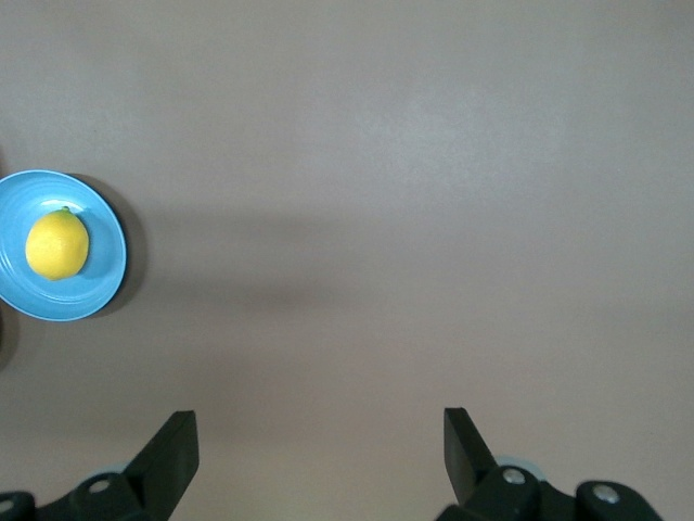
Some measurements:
The offset in depth of the point at [341, 482] relative to the point at [356, 194] is 8.3 cm.
The point at [563, 445] is at a depth of 59.8 cm.
Between the point at [461, 439] and the point at [309, 253], the one that lies farther from the camera is the point at [309, 253].
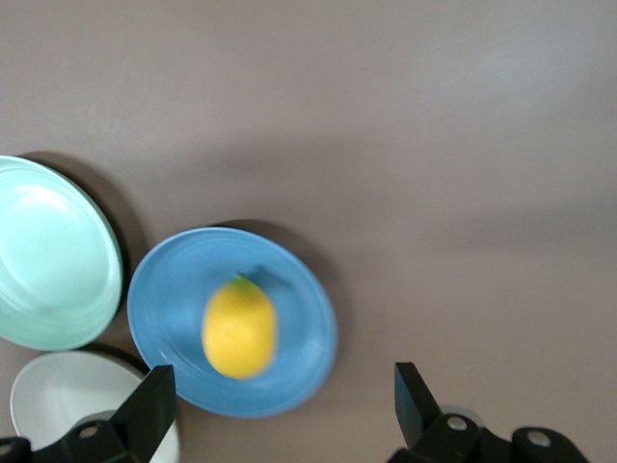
The point at [58, 247] is at a depth of 36.8 cm.
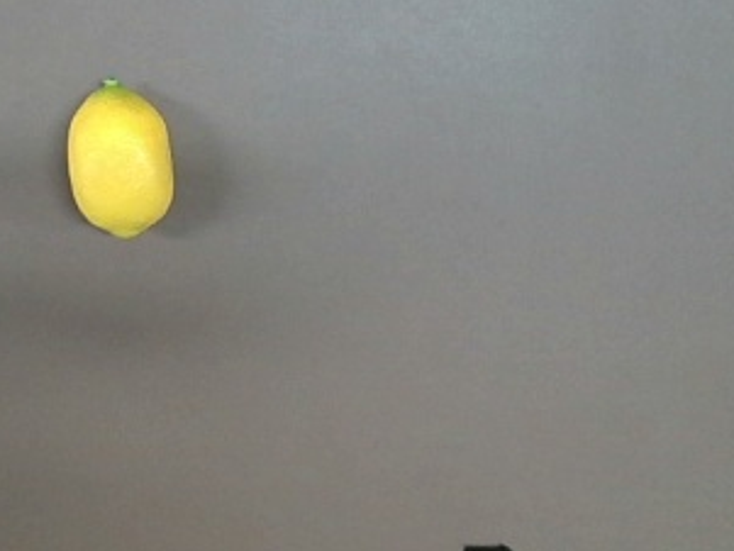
The point at [318, 79] is at a depth of 56.9 cm.
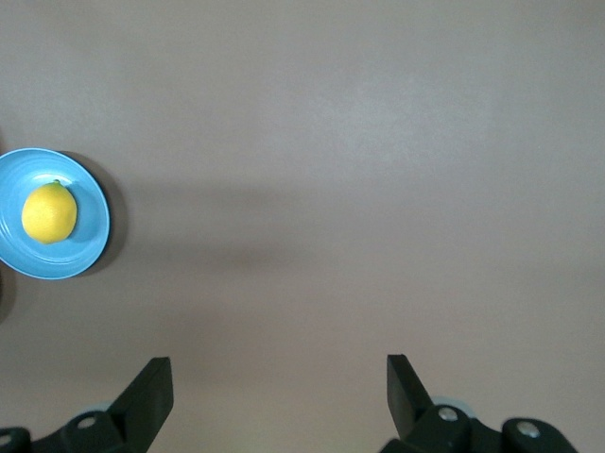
The point at [113, 236] is at a depth of 57.0 cm.
